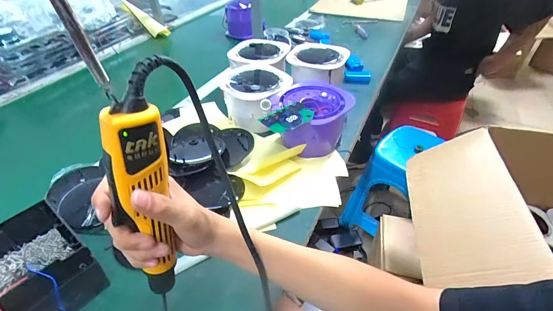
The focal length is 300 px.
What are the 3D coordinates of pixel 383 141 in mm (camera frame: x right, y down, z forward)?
(400, -52, 1123)

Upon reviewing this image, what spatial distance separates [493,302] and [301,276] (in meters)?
0.180

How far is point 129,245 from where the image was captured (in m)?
0.259

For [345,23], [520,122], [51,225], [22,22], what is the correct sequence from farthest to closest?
[520,122] → [345,23] → [22,22] → [51,225]

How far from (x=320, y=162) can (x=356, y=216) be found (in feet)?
2.601

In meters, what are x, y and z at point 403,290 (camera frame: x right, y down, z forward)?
(0.136, 0.145, 0.323)

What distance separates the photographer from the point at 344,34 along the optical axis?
1154mm

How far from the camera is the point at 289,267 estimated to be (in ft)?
1.060

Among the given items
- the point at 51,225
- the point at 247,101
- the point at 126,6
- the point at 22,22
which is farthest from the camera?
the point at 126,6

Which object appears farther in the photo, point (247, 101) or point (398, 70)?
point (398, 70)

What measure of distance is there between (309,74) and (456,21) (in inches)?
34.96

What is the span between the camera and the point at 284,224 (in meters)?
0.473

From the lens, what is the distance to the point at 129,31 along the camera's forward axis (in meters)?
1.081

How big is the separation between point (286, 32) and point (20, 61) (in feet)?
2.483

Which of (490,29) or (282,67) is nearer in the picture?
(282,67)

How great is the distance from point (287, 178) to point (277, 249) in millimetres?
210

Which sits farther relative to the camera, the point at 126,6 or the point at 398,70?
the point at 398,70

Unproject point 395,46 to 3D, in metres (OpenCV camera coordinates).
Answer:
(0.470, -0.430, 1.189)

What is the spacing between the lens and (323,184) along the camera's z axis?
53.6cm

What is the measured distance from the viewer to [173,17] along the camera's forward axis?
120.2 cm

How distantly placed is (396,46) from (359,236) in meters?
0.800

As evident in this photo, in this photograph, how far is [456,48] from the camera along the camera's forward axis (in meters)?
1.339

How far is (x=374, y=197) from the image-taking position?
1.474 meters
